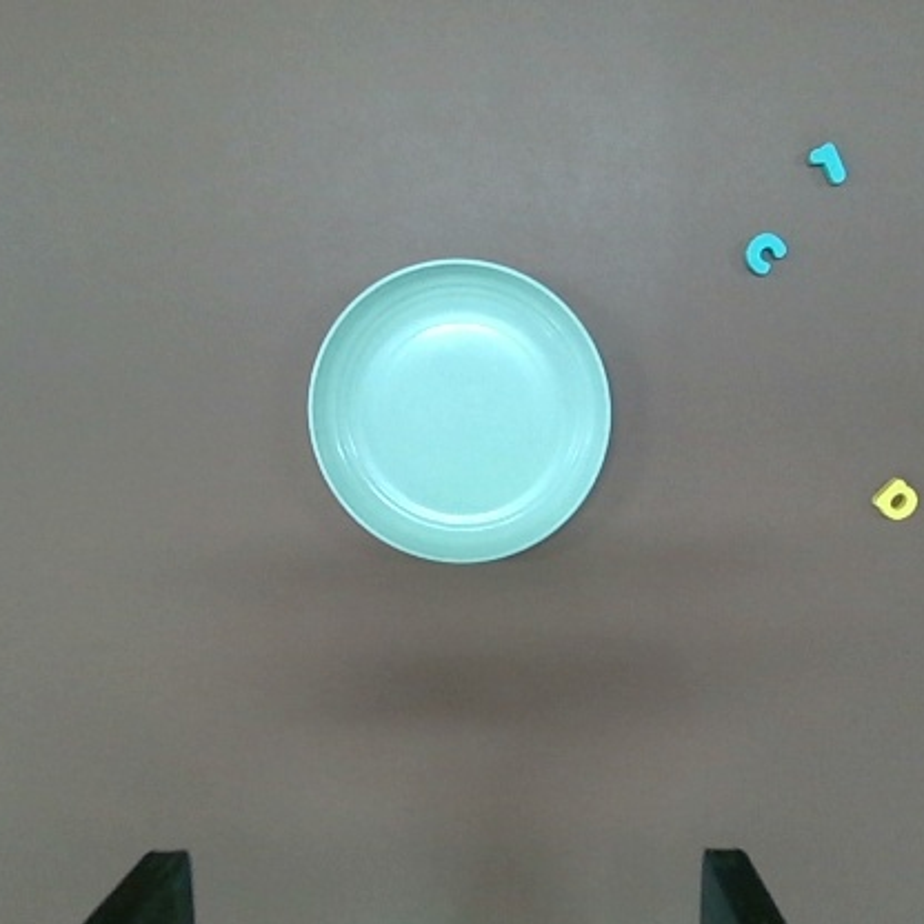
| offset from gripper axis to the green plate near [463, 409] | 1.8cm left and 11.5cm up |
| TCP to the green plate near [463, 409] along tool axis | 42.7cm |
